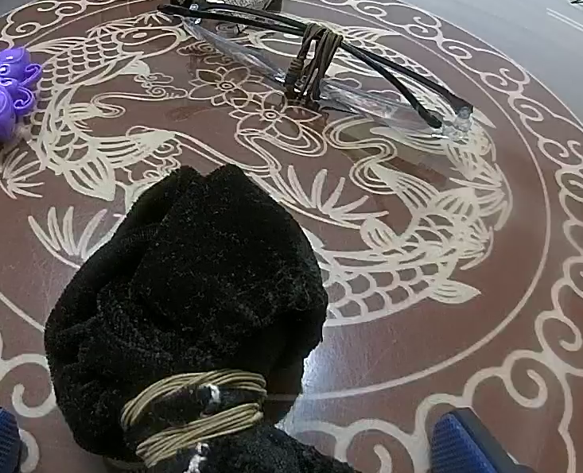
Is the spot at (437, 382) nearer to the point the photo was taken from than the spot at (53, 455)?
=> No
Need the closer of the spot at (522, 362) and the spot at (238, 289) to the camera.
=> spot at (238, 289)
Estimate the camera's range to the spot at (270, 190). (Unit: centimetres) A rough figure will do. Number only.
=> 16
